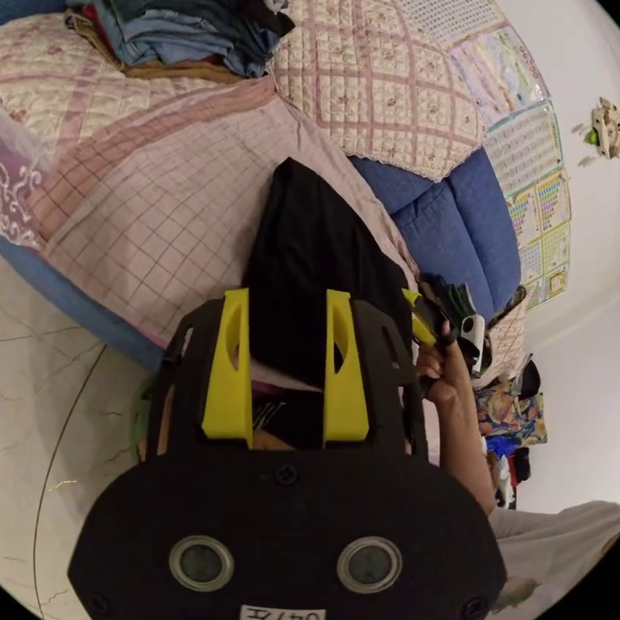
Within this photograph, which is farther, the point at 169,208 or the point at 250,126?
the point at 250,126

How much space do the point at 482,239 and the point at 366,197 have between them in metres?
0.822

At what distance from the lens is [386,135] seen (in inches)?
30.91

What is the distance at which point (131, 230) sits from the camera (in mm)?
195

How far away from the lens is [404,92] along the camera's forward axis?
2.202 feet

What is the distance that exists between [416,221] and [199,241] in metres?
1.132

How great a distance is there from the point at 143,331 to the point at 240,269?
13.6cm

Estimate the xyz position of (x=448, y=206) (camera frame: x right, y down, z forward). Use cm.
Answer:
(72.8, -52.1, 104.9)

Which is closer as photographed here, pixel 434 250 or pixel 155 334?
pixel 155 334

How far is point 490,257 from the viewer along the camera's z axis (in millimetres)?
1233

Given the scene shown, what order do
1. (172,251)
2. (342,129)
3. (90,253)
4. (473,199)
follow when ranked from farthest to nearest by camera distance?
1. (473,199)
2. (342,129)
3. (172,251)
4. (90,253)

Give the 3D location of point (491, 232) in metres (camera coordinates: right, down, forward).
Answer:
(1.099, -0.439, 1.148)

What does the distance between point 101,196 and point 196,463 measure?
27.6 cm

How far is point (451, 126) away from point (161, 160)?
1.191m

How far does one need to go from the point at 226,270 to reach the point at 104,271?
0.138 m

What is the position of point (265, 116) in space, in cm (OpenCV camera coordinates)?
(-11.8, -54.6, 53.0)

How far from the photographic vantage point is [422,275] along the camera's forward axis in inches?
48.21

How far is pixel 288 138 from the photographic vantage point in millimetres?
589

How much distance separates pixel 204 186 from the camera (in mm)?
280

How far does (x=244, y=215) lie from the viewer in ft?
1.054

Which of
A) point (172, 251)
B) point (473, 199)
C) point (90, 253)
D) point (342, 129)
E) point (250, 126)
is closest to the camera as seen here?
point (90, 253)

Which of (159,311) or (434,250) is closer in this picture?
(159,311)

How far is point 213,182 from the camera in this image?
0.968 ft
